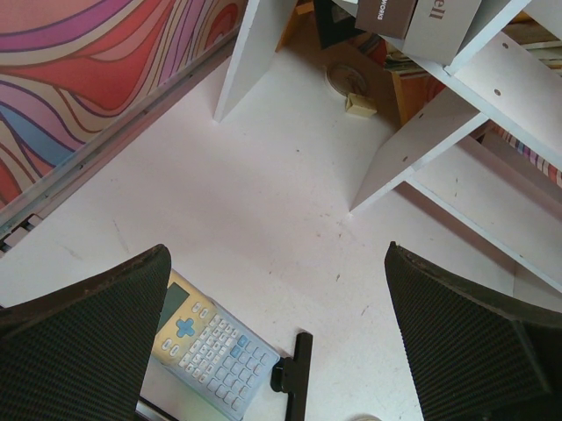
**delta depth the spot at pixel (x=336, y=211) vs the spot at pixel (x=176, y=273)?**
5.1 inches

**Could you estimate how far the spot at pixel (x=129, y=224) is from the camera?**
15.7 inches

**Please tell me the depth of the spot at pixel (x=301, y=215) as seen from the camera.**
19.3 inches

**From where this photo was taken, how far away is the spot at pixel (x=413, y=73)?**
20.5 inches

